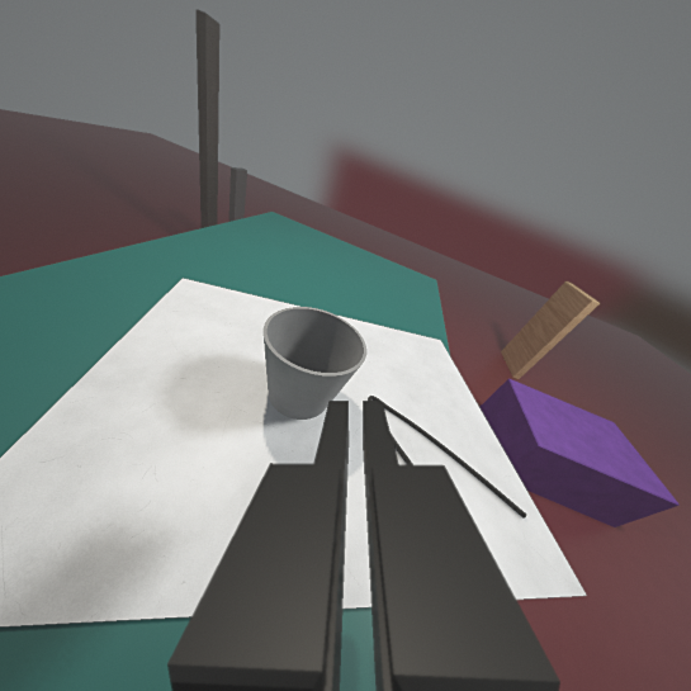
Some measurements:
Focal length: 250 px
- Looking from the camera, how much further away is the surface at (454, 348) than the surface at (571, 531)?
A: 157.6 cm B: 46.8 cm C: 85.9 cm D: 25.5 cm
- C: 85.9 cm
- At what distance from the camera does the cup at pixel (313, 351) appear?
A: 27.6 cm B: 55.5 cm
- A: 27.6 cm
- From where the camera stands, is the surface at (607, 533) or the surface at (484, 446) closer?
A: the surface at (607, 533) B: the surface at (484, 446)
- B: the surface at (484, 446)
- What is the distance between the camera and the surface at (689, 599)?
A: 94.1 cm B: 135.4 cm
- A: 94.1 cm
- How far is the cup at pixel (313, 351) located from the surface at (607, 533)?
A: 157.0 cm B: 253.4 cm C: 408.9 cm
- A: 157.0 cm
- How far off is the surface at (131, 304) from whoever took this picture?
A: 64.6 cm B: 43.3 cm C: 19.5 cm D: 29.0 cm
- D: 29.0 cm
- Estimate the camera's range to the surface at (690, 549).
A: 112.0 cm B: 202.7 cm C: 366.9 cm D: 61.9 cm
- A: 112.0 cm
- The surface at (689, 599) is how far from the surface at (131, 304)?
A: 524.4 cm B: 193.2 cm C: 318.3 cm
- B: 193.2 cm
